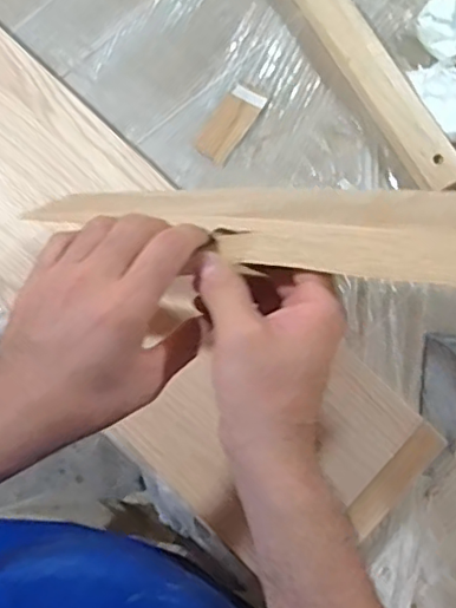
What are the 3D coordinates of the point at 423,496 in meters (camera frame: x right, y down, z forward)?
(0.164, 0.160, 0.551)

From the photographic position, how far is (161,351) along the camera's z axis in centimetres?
40.4

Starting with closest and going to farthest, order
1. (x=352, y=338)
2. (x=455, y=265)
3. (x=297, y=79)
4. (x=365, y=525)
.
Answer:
1. (x=455, y=265)
2. (x=365, y=525)
3. (x=352, y=338)
4. (x=297, y=79)

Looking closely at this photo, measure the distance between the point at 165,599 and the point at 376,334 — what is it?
0.952ft

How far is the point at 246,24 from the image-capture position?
655 millimetres

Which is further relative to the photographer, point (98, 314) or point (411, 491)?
point (411, 491)

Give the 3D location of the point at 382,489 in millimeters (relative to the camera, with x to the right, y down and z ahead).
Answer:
(123, 147, 528)

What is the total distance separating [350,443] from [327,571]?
0.660ft

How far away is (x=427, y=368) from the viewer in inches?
22.43

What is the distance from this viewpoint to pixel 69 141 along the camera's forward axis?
2.056 feet

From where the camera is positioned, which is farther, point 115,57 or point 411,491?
point 115,57

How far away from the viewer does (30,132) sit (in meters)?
0.630

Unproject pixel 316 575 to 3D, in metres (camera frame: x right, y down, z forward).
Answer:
(0.045, 0.137, 0.342)

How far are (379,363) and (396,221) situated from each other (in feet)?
0.725

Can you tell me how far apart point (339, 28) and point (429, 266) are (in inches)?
14.49

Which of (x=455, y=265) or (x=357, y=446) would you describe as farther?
(x=357, y=446)

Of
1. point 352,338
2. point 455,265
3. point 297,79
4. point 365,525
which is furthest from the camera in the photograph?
point 297,79

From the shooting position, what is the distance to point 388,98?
0.609 m

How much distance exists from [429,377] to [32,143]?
1.373ft

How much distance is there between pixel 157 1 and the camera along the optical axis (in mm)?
673

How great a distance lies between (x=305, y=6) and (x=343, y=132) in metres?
0.135

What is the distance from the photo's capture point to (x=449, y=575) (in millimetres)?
532

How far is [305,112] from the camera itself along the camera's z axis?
63.5cm
